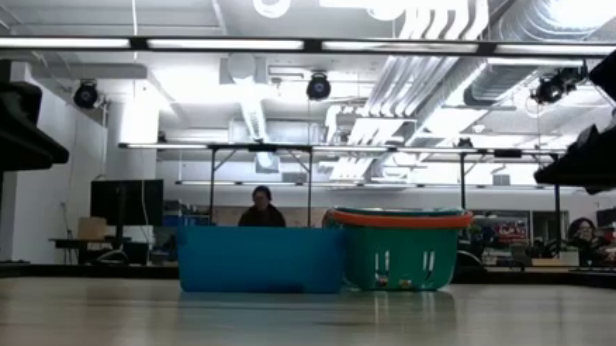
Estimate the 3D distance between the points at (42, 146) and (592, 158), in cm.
44.2
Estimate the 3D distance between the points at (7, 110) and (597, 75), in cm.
50.9
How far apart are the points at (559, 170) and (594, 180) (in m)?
0.053
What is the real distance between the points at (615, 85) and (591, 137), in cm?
4.9
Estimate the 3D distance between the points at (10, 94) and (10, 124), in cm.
2.8
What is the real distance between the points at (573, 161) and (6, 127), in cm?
46.2
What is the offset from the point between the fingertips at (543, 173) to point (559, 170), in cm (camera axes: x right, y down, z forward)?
0.3, -0.1, -1.7
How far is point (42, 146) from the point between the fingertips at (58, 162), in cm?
2.3
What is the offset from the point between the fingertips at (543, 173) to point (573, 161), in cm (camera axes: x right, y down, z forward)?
1.3, -0.8, -2.0
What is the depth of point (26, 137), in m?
0.375
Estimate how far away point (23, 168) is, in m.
0.350
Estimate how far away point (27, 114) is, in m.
0.437
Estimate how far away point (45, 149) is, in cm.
37.4
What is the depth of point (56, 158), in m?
0.375
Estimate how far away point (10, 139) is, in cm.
34.3
